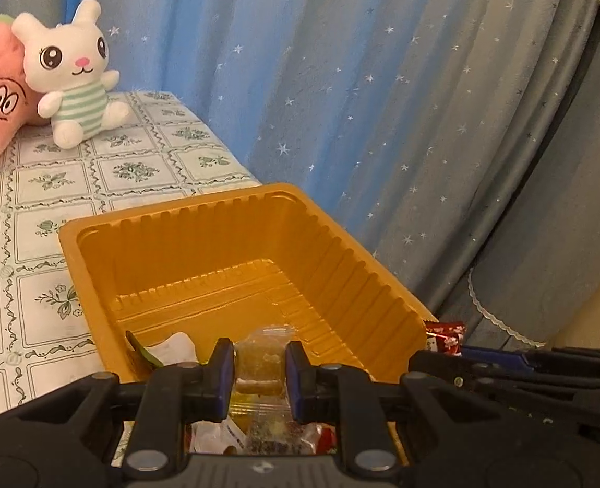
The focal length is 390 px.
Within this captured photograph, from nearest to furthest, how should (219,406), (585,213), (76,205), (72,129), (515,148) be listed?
(219,406) < (76,205) < (72,129) < (585,213) < (515,148)

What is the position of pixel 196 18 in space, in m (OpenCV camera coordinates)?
(-0.186, -0.431, 0.635)

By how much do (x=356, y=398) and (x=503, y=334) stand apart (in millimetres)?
1208

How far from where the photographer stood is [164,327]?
280 millimetres

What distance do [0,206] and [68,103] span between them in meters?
0.159

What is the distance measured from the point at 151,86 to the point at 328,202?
592 mm

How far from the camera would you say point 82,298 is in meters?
0.203

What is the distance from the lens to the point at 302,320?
0.330m

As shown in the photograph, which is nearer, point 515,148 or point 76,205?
point 76,205

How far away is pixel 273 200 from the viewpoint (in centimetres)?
35.4

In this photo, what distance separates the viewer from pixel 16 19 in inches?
12.78

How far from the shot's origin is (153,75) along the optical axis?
0.641 meters

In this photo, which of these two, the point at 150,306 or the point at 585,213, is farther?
the point at 585,213

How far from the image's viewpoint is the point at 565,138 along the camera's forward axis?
85.2cm

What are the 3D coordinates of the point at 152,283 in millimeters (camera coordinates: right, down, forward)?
(-121, 33, 303)

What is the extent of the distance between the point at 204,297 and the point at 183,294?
1.8cm

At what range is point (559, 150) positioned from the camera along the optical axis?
0.876 metres
